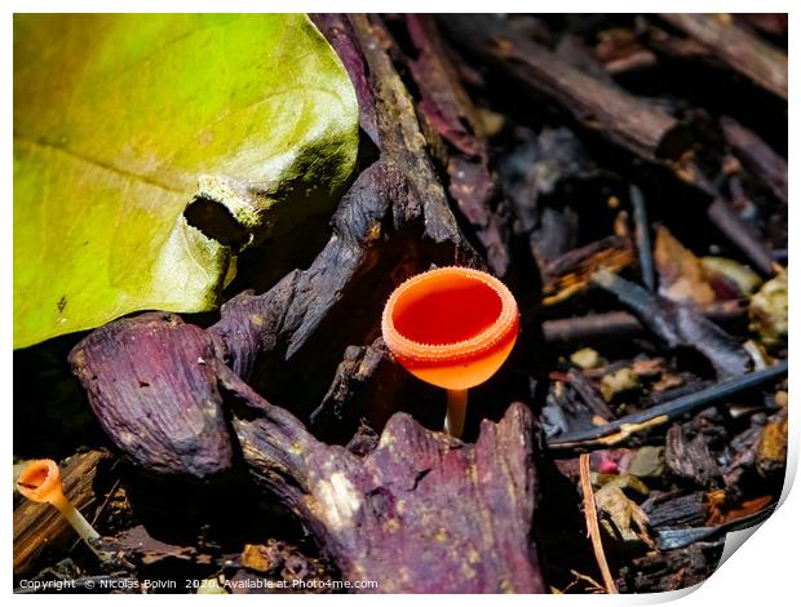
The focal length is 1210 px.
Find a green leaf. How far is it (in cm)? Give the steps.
Pixel: (164, 156)
Edges: (14, 255), (330, 48)
Size in pixels = sqrt((330 - 14)^2 + (255 - 48)^2) = 378 px
Real size ≈ 7.2 cm
Depth = focal length * real size / size in pixels = 1210 * 7.2 / 378 = 23.0 cm
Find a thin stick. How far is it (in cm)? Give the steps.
Pixel: (669, 408)
Edges: (551, 447), (786, 370)
Size in pixels = sqrt((786 - 551)^2 + (447 - 370)^2) = 247 px
Real size ≈ 5.0 cm
Depth = focal length * real size / size in pixels = 1210 * 5.0 / 247 = 24.5 cm
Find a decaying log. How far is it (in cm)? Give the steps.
Pixel: (292, 306)
Edges: (129, 453), (424, 140)
Size in pixels = sqrt((424 - 129)^2 + (453 - 140)^2) = 430 px
Real size ≈ 7.9 cm
Depth = focal length * real size / size in pixels = 1210 * 7.9 / 430 = 22.2 cm
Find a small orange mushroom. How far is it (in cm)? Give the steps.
Pixel: (451, 331)
Edges: (445, 267), (460, 435)
Size in pixels = sqrt((460 - 445)^2 + (435 - 267)^2) = 169 px
Real size ≈ 3.0 cm
Depth = focal length * real size / size in pixels = 1210 * 3.0 / 169 = 21.5 cm
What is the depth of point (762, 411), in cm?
24.8
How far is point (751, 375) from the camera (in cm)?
25.1
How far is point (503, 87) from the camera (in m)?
0.309
